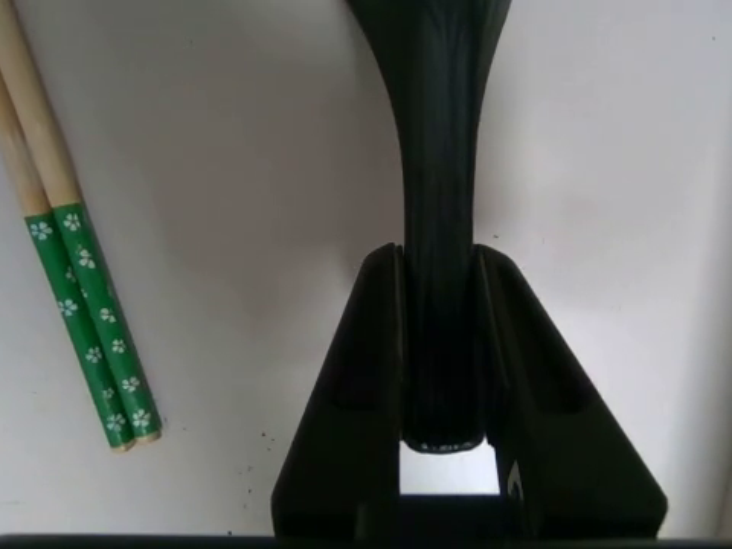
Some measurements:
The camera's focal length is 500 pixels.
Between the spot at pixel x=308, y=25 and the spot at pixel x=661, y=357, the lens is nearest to the spot at pixel x=308, y=25.
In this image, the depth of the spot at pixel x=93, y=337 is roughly 6.3 in.
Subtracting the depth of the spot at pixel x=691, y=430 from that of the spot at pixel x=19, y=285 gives -1.2 in.
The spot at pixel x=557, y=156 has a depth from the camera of 6.2 in.
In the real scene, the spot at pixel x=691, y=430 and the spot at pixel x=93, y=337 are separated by 8.9 in, point to point.
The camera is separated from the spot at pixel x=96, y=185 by 6.1 in.
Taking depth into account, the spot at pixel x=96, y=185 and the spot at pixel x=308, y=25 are 3.2 in apart.
